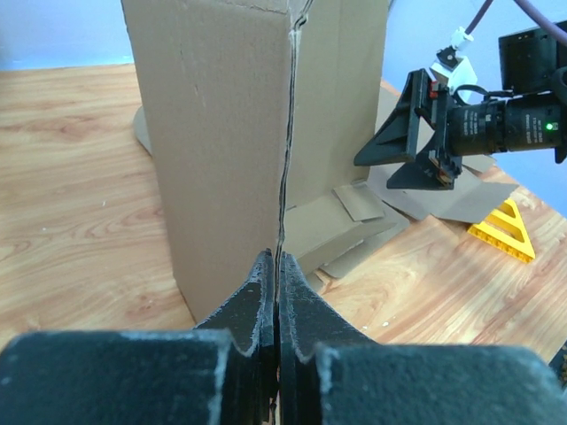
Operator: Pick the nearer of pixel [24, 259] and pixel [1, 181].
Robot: Pixel [24, 259]
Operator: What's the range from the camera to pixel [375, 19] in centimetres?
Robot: 37.7 cm
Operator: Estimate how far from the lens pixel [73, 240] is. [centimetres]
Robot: 38.0 cm
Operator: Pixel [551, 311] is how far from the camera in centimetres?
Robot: 49.7 cm
